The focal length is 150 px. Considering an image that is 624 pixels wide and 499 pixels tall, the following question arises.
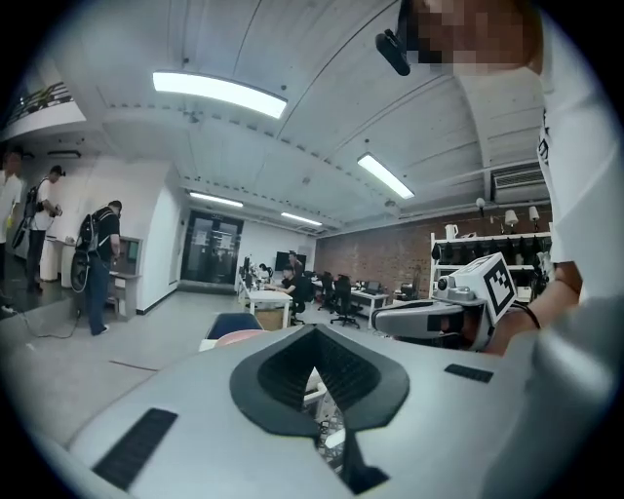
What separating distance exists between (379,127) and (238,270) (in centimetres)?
532.2

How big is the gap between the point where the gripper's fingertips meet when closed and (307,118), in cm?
204.2

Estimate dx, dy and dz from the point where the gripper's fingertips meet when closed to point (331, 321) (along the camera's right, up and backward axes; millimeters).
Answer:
(490, -1544, -3085)

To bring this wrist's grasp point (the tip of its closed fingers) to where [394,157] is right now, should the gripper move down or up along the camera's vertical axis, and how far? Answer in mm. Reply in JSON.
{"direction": "up", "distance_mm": 1423}

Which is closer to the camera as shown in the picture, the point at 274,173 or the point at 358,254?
the point at 274,173

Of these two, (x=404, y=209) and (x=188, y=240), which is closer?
(x=404, y=209)

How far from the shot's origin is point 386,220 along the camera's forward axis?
3.495m

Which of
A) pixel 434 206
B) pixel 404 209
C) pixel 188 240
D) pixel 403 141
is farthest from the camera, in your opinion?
pixel 188 240

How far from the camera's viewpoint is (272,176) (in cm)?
268.2

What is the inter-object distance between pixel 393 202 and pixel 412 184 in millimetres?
523

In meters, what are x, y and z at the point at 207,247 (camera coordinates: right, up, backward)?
(-3.488, 0.180, -4.366)

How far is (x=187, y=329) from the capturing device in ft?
6.055

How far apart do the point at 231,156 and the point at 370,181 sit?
2504 millimetres

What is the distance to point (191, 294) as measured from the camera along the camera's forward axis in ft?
11.554

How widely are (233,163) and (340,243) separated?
12.647 feet

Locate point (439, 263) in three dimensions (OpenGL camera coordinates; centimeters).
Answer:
(213.0, -18.7, -196.7)

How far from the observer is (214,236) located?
176.74 inches

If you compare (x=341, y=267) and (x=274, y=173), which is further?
(x=341, y=267)

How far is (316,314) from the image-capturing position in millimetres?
3678

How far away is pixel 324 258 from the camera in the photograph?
553.4 cm

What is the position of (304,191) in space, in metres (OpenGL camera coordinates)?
(-0.130, 1.372, -3.153)

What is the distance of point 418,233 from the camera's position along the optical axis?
2788 mm

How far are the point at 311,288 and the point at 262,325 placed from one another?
1231 mm

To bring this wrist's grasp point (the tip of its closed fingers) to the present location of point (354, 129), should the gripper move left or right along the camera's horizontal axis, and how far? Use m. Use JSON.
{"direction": "right", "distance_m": 0.524}

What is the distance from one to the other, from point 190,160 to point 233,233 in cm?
305.2

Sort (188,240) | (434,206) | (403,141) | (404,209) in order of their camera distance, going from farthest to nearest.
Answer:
(188,240), (404,209), (434,206), (403,141)

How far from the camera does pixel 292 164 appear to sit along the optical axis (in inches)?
89.25
